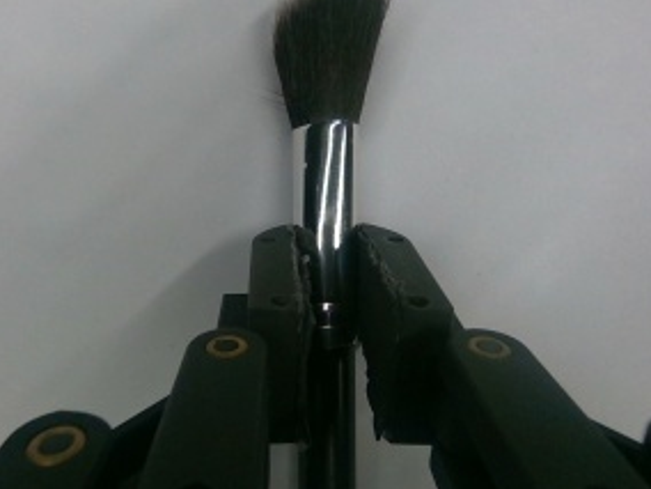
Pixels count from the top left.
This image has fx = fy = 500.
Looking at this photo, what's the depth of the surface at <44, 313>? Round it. About 4 inches.
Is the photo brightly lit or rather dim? It is rather dim, with a dull grey look overall.
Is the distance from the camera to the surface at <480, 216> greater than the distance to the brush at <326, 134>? Yes.
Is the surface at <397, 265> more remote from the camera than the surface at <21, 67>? No.
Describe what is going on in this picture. A dark robotic gripper is closed around a brush with dark bristles, a shiny silver metal collar and a black handle. The bristles point toward the top of the picture, and behind it is a plain, pale surface.
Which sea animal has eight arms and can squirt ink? An octopus
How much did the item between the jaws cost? The photo doesn't show a price, so I can't tell.
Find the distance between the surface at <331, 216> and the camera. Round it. About 4 inches.
